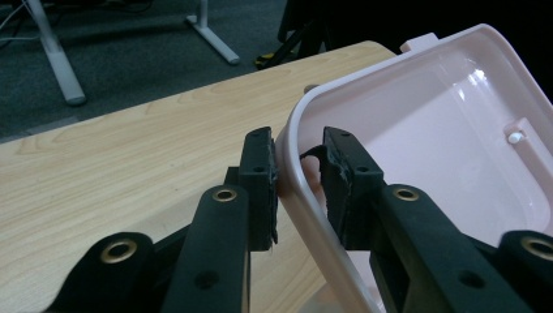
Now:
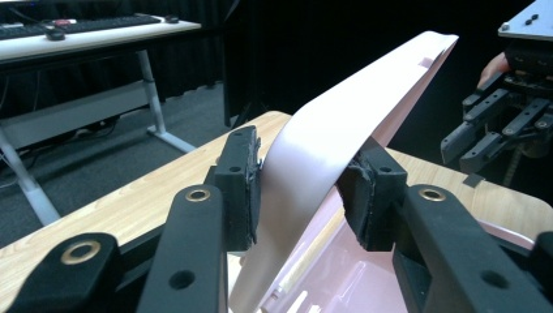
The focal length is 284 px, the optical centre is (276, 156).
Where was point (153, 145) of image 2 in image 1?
[190, 38]
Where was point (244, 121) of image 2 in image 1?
[297, 44]
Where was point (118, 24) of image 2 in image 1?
out of view
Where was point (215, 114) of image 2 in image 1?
[264, 21]
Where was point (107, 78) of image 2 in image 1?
out of view
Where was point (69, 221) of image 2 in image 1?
[111, 123]
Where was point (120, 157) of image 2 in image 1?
[153, 42]
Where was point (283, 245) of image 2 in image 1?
moved
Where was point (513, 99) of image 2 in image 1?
out of view
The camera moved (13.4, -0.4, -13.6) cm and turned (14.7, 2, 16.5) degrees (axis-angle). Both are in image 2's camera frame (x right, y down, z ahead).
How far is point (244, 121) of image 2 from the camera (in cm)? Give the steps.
Match in image 1: (297, 44)
Lens distortion: small
With the camera's turn undone = (297, 44) rotated by (-14.7, -2, -16.5) degrees = (266, 121)
Disparity in x = 266 − 244 = 22 px
Pixels from centre = 266 − 276 = -10 px
Depth = (focal length × move right − pixels from centre × move ahead) / disparity = (284 × 13.4 − (-10) × (-13.6)) / 22 = (3805.6 − 136) / 22 = 3669.6 / 22 = 166.8 cm
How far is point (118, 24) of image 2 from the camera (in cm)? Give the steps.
Match in image 1: out of view, so can't triangulate
Depth by eye ≈ 127.9 cm
